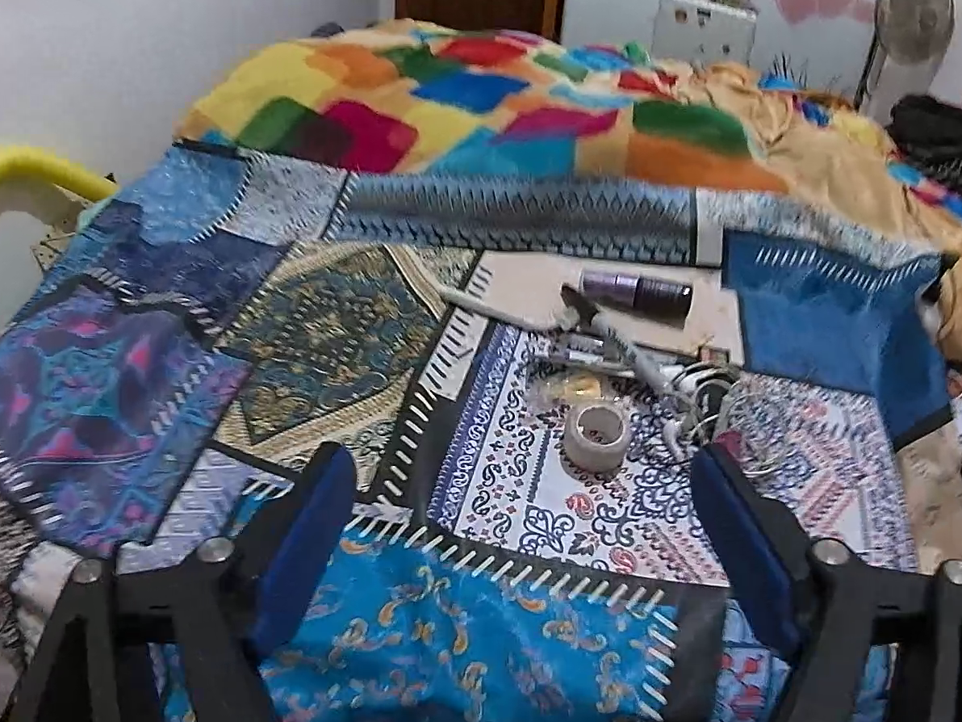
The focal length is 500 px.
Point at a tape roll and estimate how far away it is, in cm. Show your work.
Pixel: (596, 435)
Edges: (588, 474), (605, 399)
Apparent size = √((605 - 588)² + (474 - 399)²) = 77 px
Real size ≈ 4.4 cm
Depth = focal length · real size / apparent size = 500 · 4.4 / 77 = 28.6 cm
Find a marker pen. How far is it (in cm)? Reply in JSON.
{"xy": [621, 339], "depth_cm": 32.3}
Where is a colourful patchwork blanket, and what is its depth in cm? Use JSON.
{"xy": [487, 114], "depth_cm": 60.2}
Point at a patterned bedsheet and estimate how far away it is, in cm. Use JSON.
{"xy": [586, 525], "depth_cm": 24.6}
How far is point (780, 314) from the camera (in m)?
0.386
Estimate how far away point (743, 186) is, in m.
0.470
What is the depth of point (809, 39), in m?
1.669
